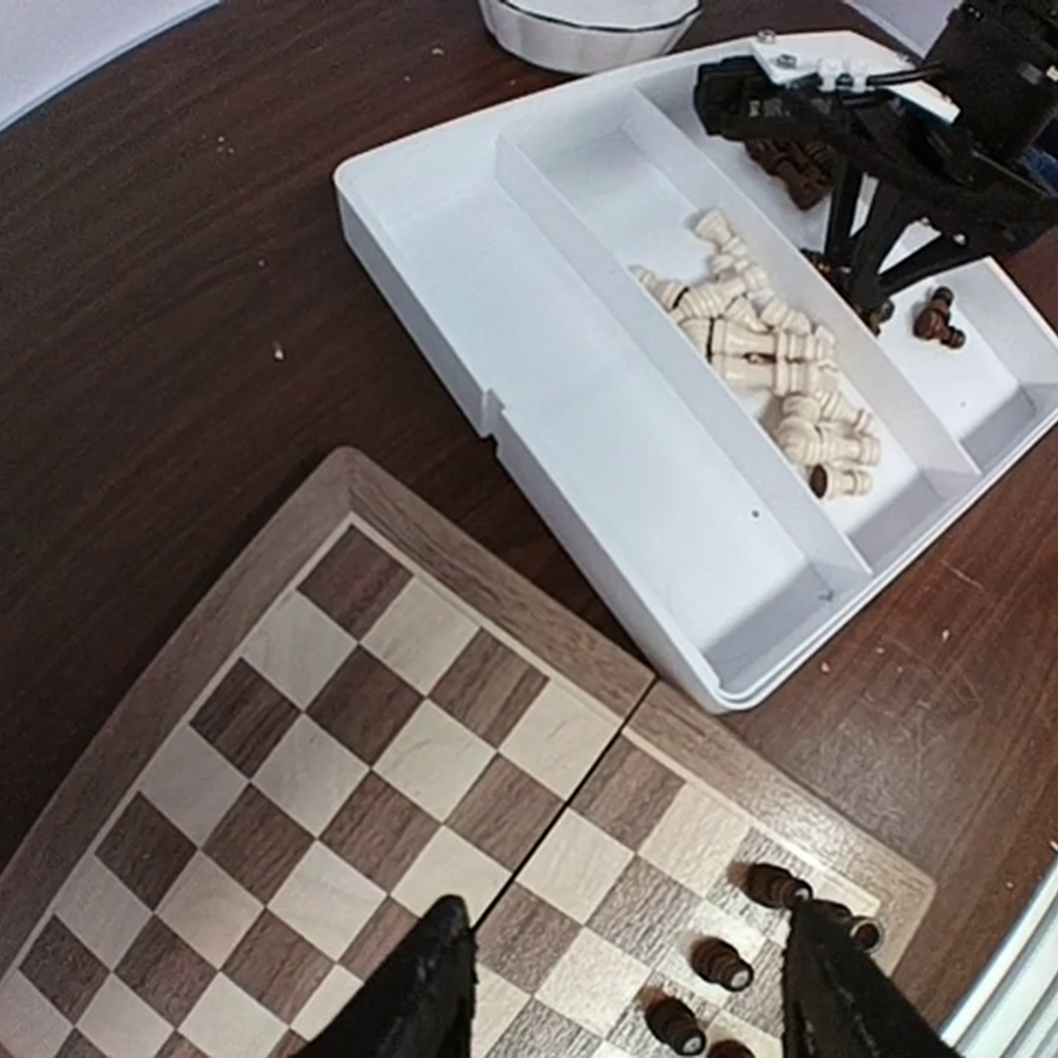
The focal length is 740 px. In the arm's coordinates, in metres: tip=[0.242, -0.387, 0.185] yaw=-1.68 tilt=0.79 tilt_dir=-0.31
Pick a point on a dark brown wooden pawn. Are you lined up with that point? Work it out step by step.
Dark brown wooden pawn: pixel (719, 964)
Where the gripper would land, going straight down: (539, 858)
Offset right in the image: about 0.056 m
Offset up in the image: about -0.035 m
Image right, in the arm's axes = (cos(yaw), sin(yaw)) = (cos(-1.68), sin(-1.68)) = (-0.109, -0.994)
Image up, in the arm's axes = (-sin(yaw), cos(yaw)) = (0.994, -0.109)
Move = offset right * image right + offset up * image up = 0.056 * (-0.109, -0.994) + (-0.035) * (0.994, -0.109) = (-0.041, -0.052) m
New position = tip + move = (0.242, -0.387) + (-0.041, -0.052) = (0.201, -0.439) m
Distance to move = sqrt((-0.041)^2 + (-0.052)^2) = 0.066 m
Lined up (within 0.02 m)? 0.066 >= 0.02, so no
